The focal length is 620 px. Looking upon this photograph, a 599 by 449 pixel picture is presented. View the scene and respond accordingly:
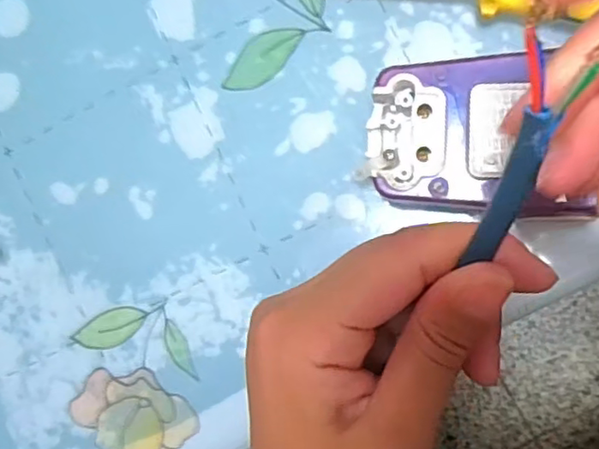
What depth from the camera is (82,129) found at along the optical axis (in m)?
0.316

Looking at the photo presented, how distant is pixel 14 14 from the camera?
12.86 inches

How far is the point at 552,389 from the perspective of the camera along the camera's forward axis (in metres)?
0.658

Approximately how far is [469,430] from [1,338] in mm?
525

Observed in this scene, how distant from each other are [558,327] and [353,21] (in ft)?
1.679

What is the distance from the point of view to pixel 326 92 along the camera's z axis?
11.25 inches

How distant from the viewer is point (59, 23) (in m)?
0.319

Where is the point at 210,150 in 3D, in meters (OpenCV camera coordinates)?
(-0.039, -0.032, 0.297)

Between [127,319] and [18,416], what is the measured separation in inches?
3.10

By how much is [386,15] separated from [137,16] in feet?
0.384

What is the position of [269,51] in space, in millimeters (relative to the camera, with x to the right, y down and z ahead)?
(-11, -76, 293)

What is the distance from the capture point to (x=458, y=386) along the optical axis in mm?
668

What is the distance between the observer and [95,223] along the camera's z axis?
30.8 cm

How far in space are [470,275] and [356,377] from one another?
0.045m

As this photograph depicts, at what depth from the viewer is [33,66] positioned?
1.052 ft

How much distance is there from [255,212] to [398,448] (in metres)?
0.152

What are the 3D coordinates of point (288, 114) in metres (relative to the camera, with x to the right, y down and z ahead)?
(-0.003, -0.048, 0.289)

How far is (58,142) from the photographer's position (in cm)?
31.8
